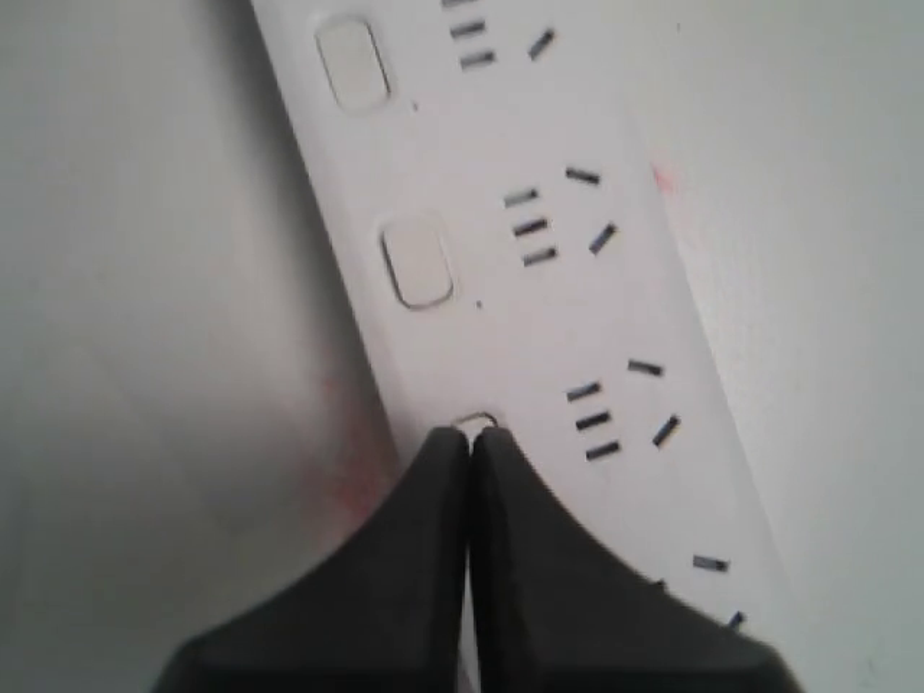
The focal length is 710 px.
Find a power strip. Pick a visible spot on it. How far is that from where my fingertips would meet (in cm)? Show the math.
Where the fingertips would meet: at (469, 516), depth ≈ 12.0 cm
Power strip: at (472, 152), depth ≈ 15.0 cm
Ahead = object depth - fingertip depth = 15.0 - 12.0 = 3.0 cm
Right of the fingertips ≈ 0.1 cm
Down from the fingertips ≈ -6.8 cm
Total distance = √(ahead² + right² + down²) = √(3.0² + 0.1² + (-6.8)²) = 7.4 cm
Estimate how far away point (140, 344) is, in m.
0.17
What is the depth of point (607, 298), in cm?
15.2
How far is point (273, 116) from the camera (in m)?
0.17
